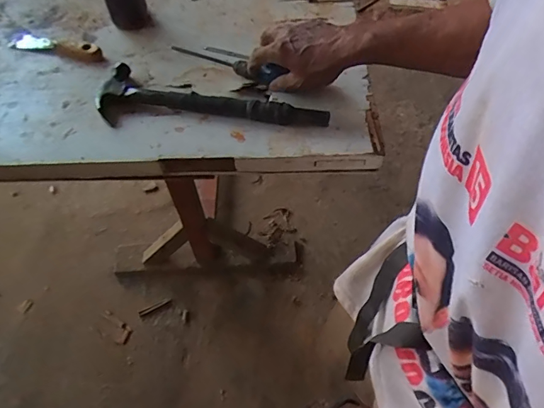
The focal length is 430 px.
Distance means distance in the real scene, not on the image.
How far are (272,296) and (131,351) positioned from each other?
1.467ft

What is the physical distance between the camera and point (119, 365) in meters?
1.242

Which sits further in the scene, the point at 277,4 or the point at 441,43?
the point at 277,4

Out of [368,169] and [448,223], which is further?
[368,169]

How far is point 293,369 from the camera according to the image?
4.148 ft

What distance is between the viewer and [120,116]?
1.983ft

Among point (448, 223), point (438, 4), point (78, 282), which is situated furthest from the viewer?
point (438, 4)

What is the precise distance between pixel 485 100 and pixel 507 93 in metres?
0.021

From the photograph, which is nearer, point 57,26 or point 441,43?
point 441,43

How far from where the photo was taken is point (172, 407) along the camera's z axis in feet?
3.865

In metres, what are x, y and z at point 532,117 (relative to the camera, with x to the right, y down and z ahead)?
(0.111, -0.037, 0.182)

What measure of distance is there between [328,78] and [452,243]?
307 millimetres

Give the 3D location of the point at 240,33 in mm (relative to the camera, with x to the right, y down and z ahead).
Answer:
(-53, -291, 729)

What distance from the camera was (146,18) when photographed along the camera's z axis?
0.735 meters

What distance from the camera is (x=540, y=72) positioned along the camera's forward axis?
180 millimetres

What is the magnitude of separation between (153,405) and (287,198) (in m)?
0.781

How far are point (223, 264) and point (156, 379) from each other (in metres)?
0.388

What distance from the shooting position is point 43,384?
48.12 inches

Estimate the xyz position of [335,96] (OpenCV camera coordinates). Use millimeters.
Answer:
(92, -157, 622)

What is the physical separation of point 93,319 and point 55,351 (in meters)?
0.132

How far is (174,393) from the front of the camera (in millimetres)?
1200

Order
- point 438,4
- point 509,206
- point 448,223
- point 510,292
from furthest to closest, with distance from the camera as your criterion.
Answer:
point 438,4 > point 448,223 > point 510,292 > point 509,206

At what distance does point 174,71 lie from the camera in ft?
2.181
